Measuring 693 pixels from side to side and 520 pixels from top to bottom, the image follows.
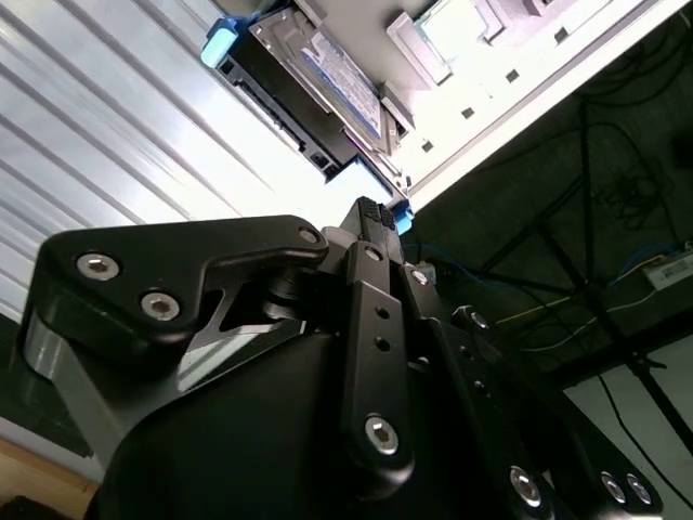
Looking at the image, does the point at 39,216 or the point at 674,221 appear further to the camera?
the point at 674,221

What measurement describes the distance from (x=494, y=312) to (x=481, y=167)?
53.0 cm

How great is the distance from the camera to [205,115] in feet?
1.12

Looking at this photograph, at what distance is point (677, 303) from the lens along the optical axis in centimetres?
141.9

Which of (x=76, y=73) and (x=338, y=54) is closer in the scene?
(x=338, y=54)

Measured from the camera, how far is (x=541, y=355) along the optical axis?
1572 millimetres

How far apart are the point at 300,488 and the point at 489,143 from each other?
13.12 inches

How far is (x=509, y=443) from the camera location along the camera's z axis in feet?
0.24

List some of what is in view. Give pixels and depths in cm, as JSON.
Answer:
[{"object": "disk", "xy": [324, 76], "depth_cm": 21.0}]

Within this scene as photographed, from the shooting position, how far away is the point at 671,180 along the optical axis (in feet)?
3.94

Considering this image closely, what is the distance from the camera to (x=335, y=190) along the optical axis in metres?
0.20

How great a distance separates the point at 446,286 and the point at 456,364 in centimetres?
136.7

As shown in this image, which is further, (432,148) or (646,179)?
(646,179)

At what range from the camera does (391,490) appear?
2.41 inches

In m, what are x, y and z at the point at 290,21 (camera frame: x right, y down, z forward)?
(-0.029, -0.126, 0.225)

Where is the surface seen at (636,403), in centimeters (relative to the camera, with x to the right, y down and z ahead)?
(92.7, 46.3, 134.9)

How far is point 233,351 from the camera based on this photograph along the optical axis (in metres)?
0.48

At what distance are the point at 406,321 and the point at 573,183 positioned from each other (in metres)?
1.29
